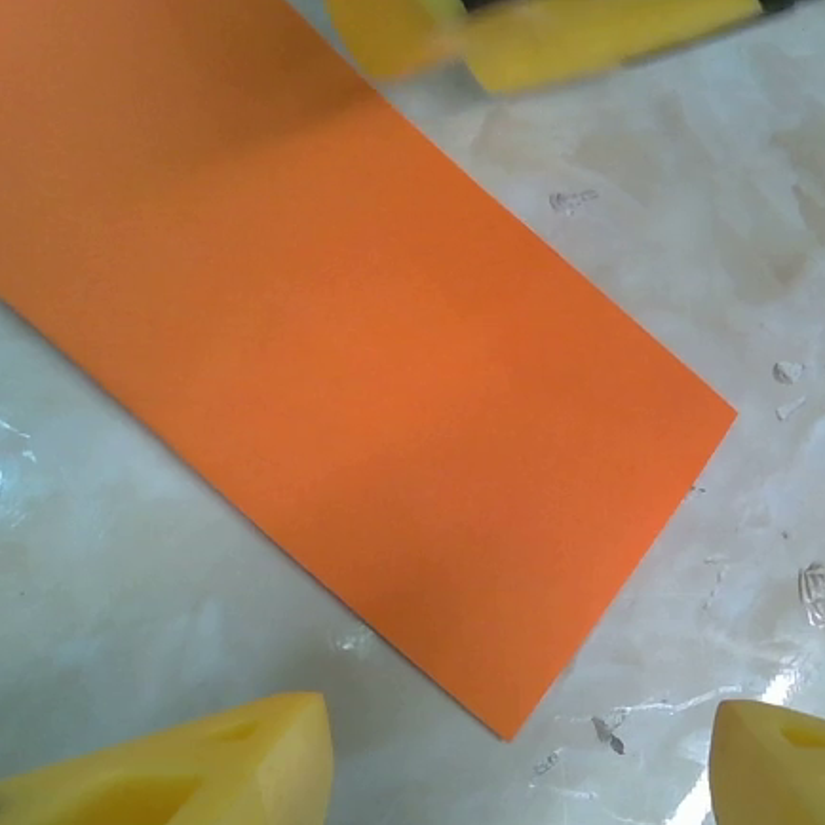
the orange paper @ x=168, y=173 separation from fingertips = 14.0 centimetres
